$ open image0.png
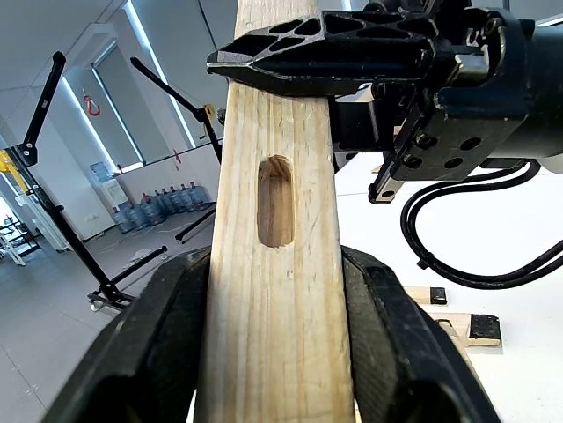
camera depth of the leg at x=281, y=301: 7 cm
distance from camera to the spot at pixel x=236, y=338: 7 cm
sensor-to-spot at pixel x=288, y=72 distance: 9 cm
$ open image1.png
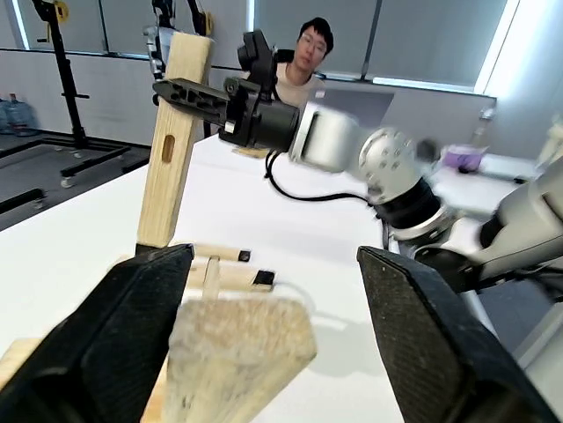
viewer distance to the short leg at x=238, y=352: 7 cm
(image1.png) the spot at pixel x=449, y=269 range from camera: 28 cm
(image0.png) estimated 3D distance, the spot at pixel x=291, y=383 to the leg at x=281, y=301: 2 cm
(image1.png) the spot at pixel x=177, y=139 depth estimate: 26 cm
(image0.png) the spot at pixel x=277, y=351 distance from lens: 7 cm
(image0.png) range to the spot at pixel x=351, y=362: 7 cm
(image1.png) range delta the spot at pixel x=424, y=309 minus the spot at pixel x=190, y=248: -4 cm
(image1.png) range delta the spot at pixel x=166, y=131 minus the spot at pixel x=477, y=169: -78 cm
